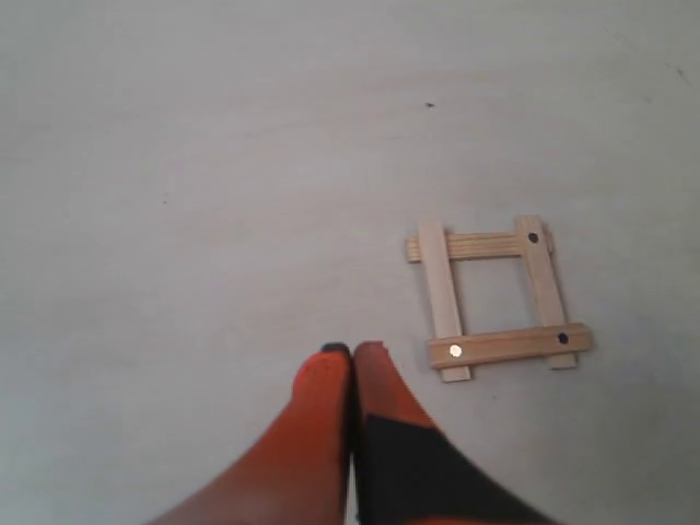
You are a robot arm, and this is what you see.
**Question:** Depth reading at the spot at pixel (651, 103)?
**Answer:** 49.5 centimetres

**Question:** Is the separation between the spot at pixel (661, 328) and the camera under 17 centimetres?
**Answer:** no

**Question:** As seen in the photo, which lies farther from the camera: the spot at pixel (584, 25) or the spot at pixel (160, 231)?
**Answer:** the spot at pixel (584, 25)

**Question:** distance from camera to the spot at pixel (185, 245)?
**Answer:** 36.5 centimetres

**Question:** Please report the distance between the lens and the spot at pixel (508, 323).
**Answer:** 37.2 centimetres

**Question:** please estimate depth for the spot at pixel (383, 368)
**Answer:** 10.2 centimetres

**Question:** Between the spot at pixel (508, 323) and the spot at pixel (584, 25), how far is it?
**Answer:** 33.5 centimetres

